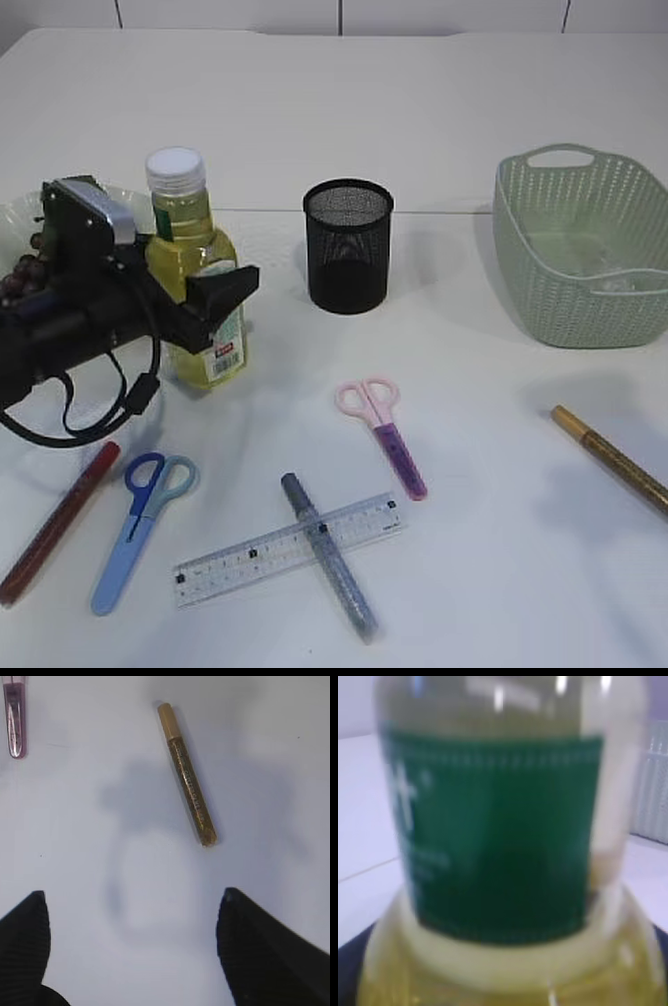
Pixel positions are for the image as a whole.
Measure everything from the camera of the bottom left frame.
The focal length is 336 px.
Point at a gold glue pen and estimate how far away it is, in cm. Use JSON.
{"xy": [187, 774], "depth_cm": 28.9}
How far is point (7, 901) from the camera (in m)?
0.311
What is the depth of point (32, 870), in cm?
31.0
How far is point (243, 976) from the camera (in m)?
0.098
